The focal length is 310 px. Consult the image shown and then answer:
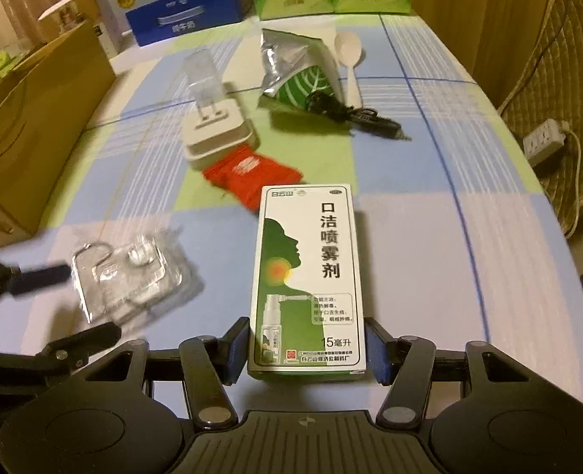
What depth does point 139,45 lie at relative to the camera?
0.496 m

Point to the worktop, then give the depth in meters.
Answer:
(412, 210), 0.212 meters

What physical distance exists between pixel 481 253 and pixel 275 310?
0.484 feet

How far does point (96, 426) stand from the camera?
45 mm

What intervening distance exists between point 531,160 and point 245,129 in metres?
0.656

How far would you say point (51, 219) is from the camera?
0.276 m

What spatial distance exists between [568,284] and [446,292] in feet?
0.342

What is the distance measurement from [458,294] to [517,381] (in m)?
0.121

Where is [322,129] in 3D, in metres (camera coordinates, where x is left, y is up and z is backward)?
(-0.027, 0.097, -0.272)

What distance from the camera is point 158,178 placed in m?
0.273

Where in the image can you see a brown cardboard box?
(34, 118)

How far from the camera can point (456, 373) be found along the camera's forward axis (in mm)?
77

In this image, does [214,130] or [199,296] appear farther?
[214,130]

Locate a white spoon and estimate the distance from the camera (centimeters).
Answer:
(349,59), 33.0 centimeters

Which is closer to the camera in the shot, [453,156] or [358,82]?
[453,156]

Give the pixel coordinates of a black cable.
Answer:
[349, 116]

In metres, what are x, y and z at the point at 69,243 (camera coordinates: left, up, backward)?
(0.218, -0.005, -0.251)

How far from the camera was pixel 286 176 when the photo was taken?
22.3 centimetres

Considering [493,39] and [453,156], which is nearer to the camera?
[453,156]

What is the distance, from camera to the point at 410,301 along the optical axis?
0.177 meters

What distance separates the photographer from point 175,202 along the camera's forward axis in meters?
0.253
